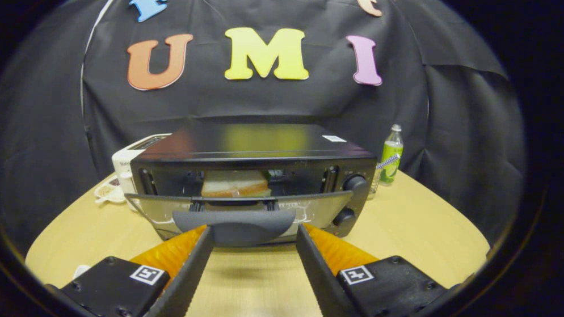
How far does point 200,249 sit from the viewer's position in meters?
0.100

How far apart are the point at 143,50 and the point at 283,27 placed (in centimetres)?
63.5

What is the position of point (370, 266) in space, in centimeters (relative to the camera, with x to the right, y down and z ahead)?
(4.7, 6.1, 7.1)

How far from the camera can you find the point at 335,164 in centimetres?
20.3

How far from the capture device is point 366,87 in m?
0.707

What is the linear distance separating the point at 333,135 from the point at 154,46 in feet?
2.775

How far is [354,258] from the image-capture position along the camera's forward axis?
0.089m

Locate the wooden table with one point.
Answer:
(416,233)

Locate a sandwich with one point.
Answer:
[235, 183]

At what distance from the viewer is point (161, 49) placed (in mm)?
537

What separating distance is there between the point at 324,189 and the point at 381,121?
71.6cm

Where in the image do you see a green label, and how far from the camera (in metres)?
[388,152], 0.440 metres

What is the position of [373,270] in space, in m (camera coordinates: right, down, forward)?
(0.048, 0.061, 0.067)

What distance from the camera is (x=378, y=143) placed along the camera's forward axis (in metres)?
0.782

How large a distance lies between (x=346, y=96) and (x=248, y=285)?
0.776m

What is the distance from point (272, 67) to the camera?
2.142 feet

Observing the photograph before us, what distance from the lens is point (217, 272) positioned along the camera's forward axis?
0.194 m

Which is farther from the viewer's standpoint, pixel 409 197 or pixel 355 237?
pixel 409 197

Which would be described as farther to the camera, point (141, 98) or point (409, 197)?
point (141, 98)
